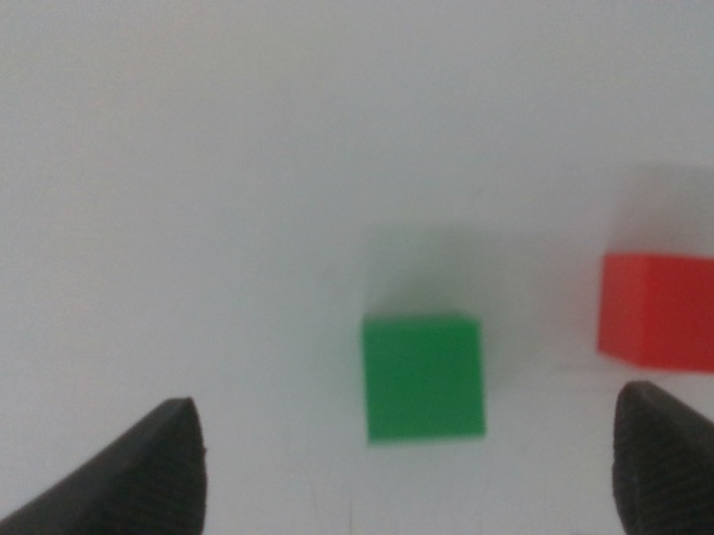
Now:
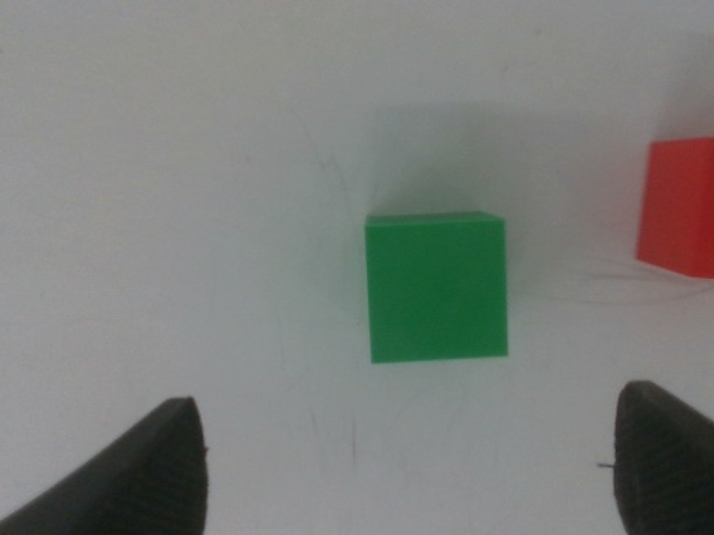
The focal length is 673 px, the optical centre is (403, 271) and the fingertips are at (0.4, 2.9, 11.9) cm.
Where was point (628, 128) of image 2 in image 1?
[583, 243]
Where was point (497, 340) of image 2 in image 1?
[476, 422]
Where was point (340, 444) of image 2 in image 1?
[338, 520]
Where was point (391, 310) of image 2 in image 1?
[385, 397]
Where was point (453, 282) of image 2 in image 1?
[438, 373]
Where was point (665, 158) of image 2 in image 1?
[615, 268]
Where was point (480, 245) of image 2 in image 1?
[461, 340]
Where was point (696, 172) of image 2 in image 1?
[641, 278]
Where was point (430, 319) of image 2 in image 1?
[418, 405]
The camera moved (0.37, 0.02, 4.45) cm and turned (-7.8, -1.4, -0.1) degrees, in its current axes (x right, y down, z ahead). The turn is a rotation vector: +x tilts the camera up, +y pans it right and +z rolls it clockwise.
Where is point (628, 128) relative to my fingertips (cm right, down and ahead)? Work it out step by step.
Match in image 1: (583, 243)
Lens distortion: small
Corrected for the turn = (583, 243) rotated by (7.8, 1.4, 0.1) degrees = (604, 150)
Parallax in x = 604 - 628 = -24 px
Pixels from centre = 604 - 403 = 201 px
Depth = (focal length * move right - pixels from centre * move ahead) / parallax = (673 * 0.37 - 201 * 4.45) / (-24) = (249.01 - 894.45) / (-24) = -645.44 / (-24) = 26.9 cm
Right of the camera = (x - centre x) * depth / focal length = (628 - 403) * 26.9 / 673 = 9.0 cm
Down from the camera = (y - centre y) * depth / focal length = (128 - 271) * 26.9 / 673 = -5.7 cm
Offset = (right, down, depth) - fingertips = (9.0, -5.7, 26.9) - (0.4, 2.9, 11.9) = (8.6, -8.6, 15.0) cm
Between the fingers? no
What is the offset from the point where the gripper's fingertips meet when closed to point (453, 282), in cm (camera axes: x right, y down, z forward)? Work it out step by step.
Match in image 1: (438, 373)
Lens distortion: small
Corrected for the turn = (438, 373) rotated by (7.8, 1.4, 0.1) degrees = (454, 281)
Parallax in x = 454 - 453 = 1 px, too small to triangulate
Depth by eye ~ 23.2 cm
Right of the camera = (x - centre x) * depth / focal length = (453 - 403) * 23.2 / 673 = 1.7 cm
Down from the camera = (y - centre y) * depth / focal length = (282 - 271) * 23.2 / 673 = 0.4 cm
Offset = (right, down, depth) - fingertips = (1.7, 0.4, 23.2) - (0.4, 2.9, 11.9) = (1.3, -2.5, 11.3) cm
Between the fingers? no
